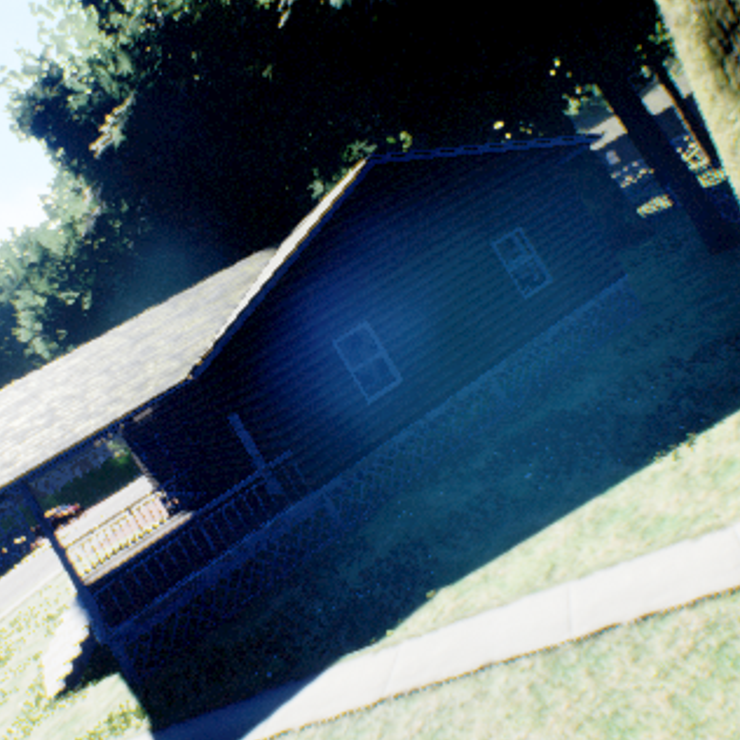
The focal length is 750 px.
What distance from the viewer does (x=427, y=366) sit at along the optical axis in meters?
17.5

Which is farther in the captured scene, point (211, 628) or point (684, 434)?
point (211, 628)

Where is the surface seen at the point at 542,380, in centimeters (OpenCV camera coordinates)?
(405, 17, 1961)

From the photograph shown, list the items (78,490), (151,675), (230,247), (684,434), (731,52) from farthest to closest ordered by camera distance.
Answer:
(78,490) > (230,247) > (151,675) > (684,434) > (731,52)

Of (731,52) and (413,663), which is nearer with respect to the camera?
(413,663)

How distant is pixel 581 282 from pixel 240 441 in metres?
9.44

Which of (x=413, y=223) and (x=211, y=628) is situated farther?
(x=413, y=223)

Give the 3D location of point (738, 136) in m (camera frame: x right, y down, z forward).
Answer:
(4.82, -3.19, 10.84)

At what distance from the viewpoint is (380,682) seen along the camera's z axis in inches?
363

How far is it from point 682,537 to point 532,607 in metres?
1.77

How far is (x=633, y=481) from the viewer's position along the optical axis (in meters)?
11.2

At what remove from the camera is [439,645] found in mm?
9382

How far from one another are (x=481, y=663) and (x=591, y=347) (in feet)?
40.9

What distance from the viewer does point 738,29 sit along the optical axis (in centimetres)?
1021

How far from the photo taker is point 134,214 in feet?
101

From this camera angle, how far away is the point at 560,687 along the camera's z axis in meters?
7.49

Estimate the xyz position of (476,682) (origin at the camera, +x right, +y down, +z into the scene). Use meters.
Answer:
(1.00, 3.17, 8.24)

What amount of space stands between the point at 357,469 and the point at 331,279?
420 centimetres

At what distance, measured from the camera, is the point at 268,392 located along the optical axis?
51.7 feet

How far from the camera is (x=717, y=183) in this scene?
35.6 metres

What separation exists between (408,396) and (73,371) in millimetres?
7953

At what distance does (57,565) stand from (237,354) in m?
27.8

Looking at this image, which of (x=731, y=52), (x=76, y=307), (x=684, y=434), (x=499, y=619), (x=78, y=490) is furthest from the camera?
(x=78, y=490)
